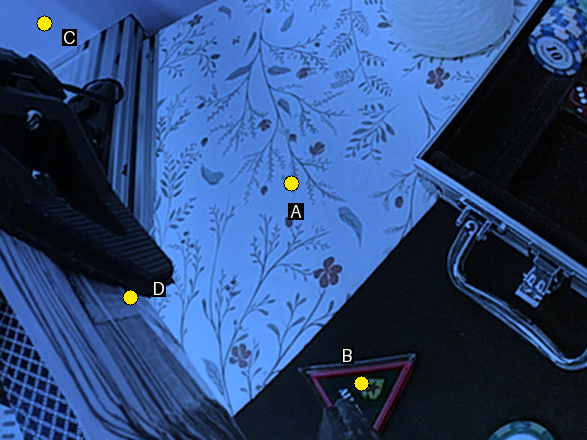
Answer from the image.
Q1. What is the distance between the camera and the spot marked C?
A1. It's roughly 57.8 cm from the lens.

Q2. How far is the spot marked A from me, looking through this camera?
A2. Somewhere near 37.2 cm.

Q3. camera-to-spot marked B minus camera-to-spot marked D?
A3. Depth difference is 17.4 cm.

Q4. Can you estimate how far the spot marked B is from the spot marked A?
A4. Roughly 15.5 cm.

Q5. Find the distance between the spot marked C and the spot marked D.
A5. Roughly 61.5 cm.

